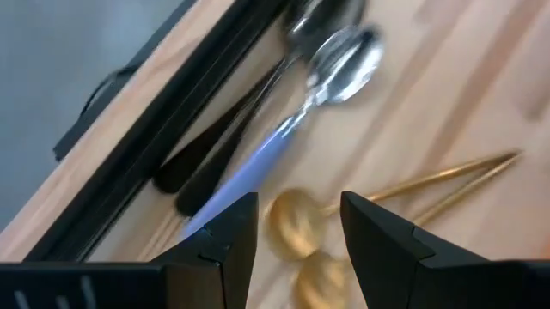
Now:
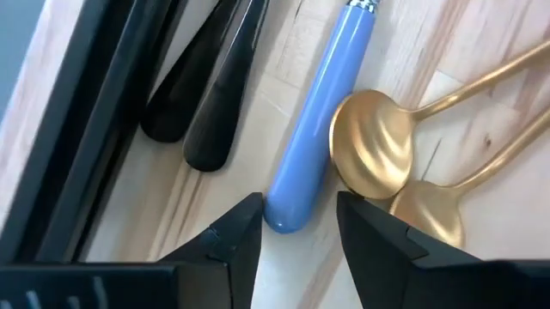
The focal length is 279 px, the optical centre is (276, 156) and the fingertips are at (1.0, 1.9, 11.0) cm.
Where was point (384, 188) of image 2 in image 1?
[297, 253]
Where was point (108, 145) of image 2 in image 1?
[132, 189]
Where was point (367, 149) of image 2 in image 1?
[290, 227]
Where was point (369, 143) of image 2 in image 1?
[293, 223]
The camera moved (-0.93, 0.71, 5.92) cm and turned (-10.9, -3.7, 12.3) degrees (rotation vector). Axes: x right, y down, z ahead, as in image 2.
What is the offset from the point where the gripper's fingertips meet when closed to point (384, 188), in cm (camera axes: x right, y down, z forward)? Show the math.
In image 1: (297, 253)
Lens distortion: small
Without the rotation = (297, 253) rotated by (10.9, 3.7, -12.3) degrees = (328, 189)
Shift in x = 328 - 384 = -56 px
Pixels from centre = 328 - 276 = 52 px
Depth = (focal length * move right - pixels from centre * move ahead) / shift = (279 * (-0.93) - 52 * 5.92) / (-56) = (-259.47 - 307.84) / (-56) = -567.31 / (-56) = 10.1 cm
Right of the camera = (x - centre x) * depth / focal length = (384 - 276) * 10.1 / 279 = 3.9 cm
Down from the camera = (y - centre y) * depth / focal length = (188 - 156) * 10.1 / 279 = 1.2 cm
Offset = (right, down, depth) - fingertips = (3.9, 1.2, 10.1) - (1.0, 1.9, 11.0) = (2.9, -0.7, -0.9) cm
Is that point where the fingertips would close? maybe
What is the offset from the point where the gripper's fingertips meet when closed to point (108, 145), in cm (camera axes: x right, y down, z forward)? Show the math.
In image 1: (132, 189)
Lens distortion: small
Without the rotation = (132, 189) rotated by (10.9, 3.7, -12.3) degrees = (160, 163)
Shift in x = 160 - 108 = 52 px
Pixels from centre = 160 - 276 = -116 px
Depth = (focal length * move right - pixels from centre * move ahead) / shift = (279 * (-0.93) - (-116) * 5.92) / 52 = (-259.47 - (-686.72)) / 52 = 427.25 / 52 = 8.2 cm
Right of the camera = (x - centre x) * depth / focal length = (108 - 276) * 8.2 / 279 = -4.9 cm
Down from the camera = (y - centre y) * depth / focal length = (145 - 156) * 8.2 / 279 = -0.3 cm
Offset = (right, down, depth) - fingertips = (-4.9, -0.3, 8.2) - (1.0, 1.9, 11.0) = (-5.9, -2.2, -2.8) cm
Is that point where the fingertips would close? no
